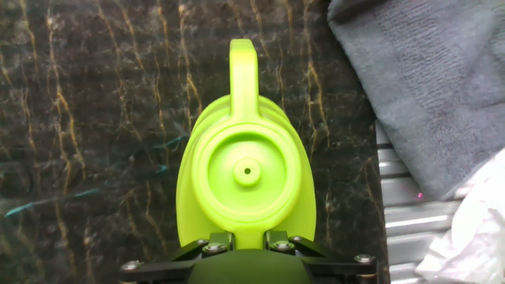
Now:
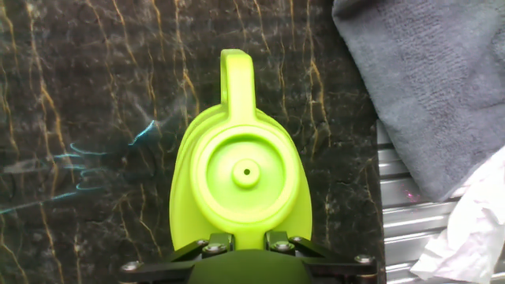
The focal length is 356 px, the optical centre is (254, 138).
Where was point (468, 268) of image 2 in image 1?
[476, 270]
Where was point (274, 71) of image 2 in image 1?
[273, 74]
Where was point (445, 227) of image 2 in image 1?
[449, 227]
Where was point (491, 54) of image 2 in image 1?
[490, 54]
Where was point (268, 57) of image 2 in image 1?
[267, 61]
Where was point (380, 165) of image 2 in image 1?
[380, 164]
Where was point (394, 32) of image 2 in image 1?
[389, 35]
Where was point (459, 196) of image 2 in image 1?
[463, 196]
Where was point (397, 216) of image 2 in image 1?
[399, 215]
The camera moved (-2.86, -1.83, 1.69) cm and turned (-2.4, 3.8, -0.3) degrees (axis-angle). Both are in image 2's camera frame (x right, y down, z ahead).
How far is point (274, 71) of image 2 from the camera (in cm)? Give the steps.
Match in image 1: (273, 74)
Lens distortion: small
Without the rotation = (273, 74) rotated by (2.4, -3.8, 0.3) degrees = (250, 59)
Parallax in x = 250 − 274 = -24 px
Pixels from centre = 250 − 254 = -4 px
Depth = (focal length × move right − pixels from centre × move ahead) / parallax = (356 × (-2.86) − (-4) × 1.69) / (-24) = (-1018.16 − (-6.76)) / (-24) = -1011.4 / (-24) = 42.1 cm
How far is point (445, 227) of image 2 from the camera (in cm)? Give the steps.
Match in image 1: (449, 227)
Lens distortion: small
Without the rotation = (449, 227) rotated by (2.4, -3.8, 0.3) degrees = (417, 210)
Parallax in x = 417 − 445 = -28 px
Pixels from centre = 417 − 254 = 163 px
Depth = (focal length × move right − pixels from centre × move ahead) / parallax = (356 × (-2.86) − 163 × 1.69) / (-28) = (-1018.16 − 275.47) / (-28) = -1293.63 / (-28) = 46.2 cm
